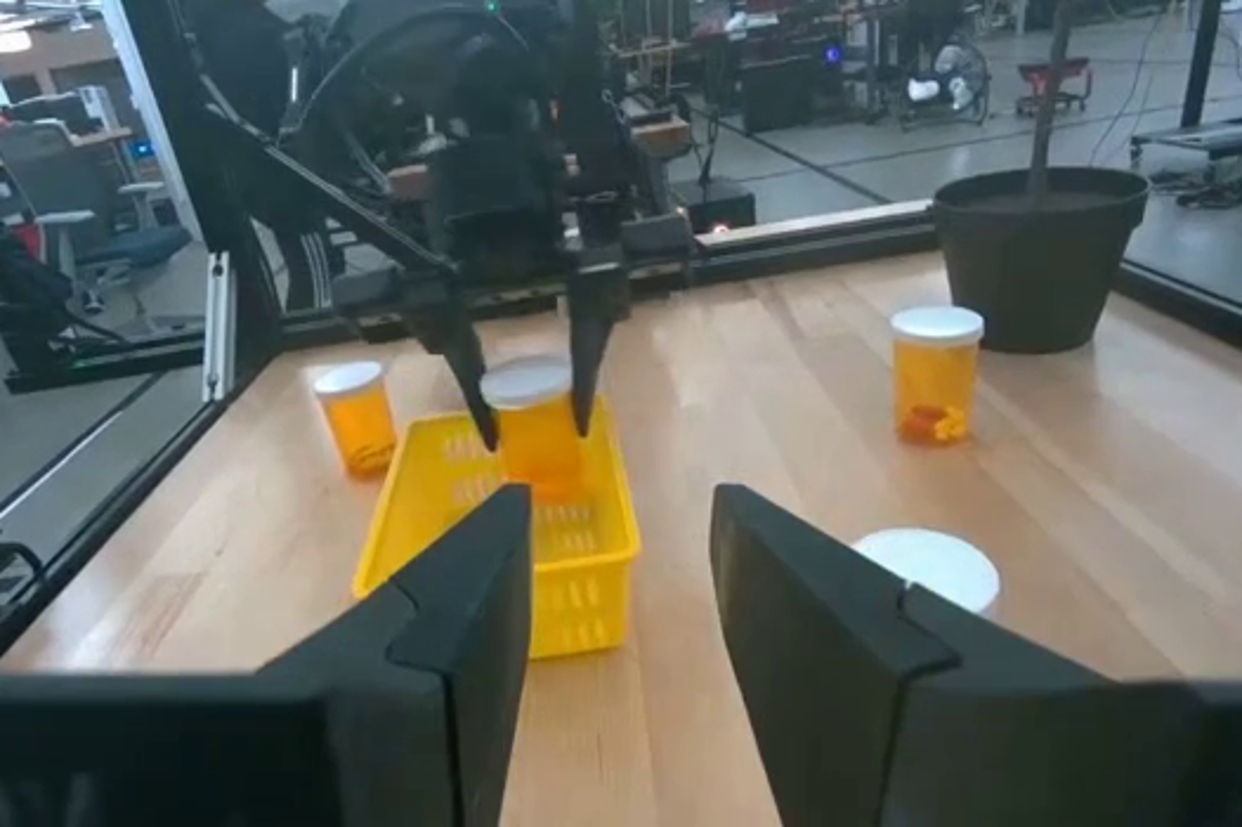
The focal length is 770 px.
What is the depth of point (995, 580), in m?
0.234
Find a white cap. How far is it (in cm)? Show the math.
Pixel: (523, 381)
Opposite edges: (485, 395), (570, 366)
Apparent size = sqrt((570 - 485)^2 + (395 - 366)^2) = 90 px
Actual size ≈ 4.4 cm
Distance from the camera = focal length * actual size / apparent size = 770 * 4.4 / 90 = 37.6 cm
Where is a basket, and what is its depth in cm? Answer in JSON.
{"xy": [445, 469], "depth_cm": 41.6}
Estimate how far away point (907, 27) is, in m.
4.099
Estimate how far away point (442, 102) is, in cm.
34.6
